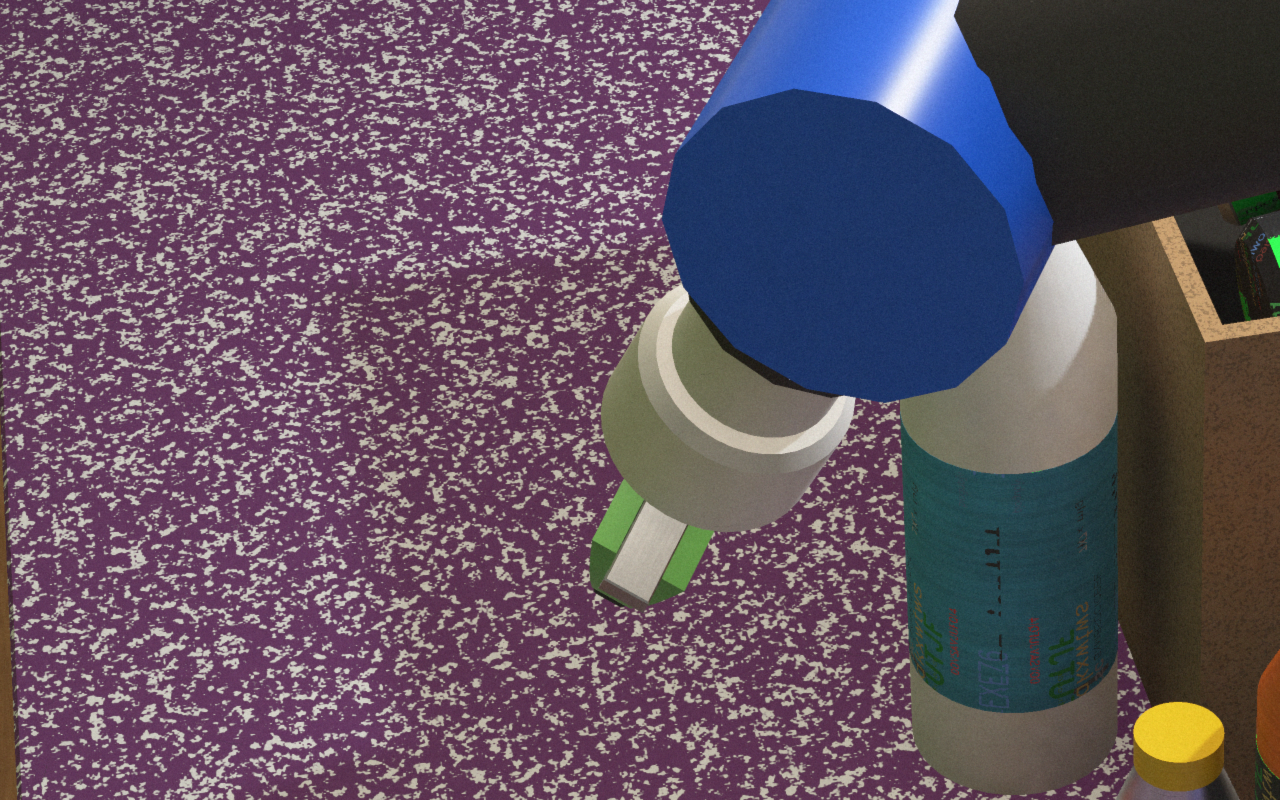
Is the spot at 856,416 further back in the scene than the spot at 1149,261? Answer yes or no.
yes
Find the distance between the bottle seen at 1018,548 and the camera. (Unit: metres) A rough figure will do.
The bottle seen at 1018,548 appears at a camera distance of 1.6m.
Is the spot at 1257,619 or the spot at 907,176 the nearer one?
Of the spot at 1257,619 and the spot at 907,176, the one in front from the camera's view is the spot at 907,176.
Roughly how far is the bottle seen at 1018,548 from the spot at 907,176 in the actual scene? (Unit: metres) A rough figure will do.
Going straight from the bottle seen at 1018,548 to the spot at 907,176 covers 0.5m.
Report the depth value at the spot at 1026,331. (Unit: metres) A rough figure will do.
Along the camera's viewing axis, the spot at 1026,331 is 1.5m out.
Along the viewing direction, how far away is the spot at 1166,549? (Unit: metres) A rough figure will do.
The depth of the spot at 1166,549 is 1.6m.
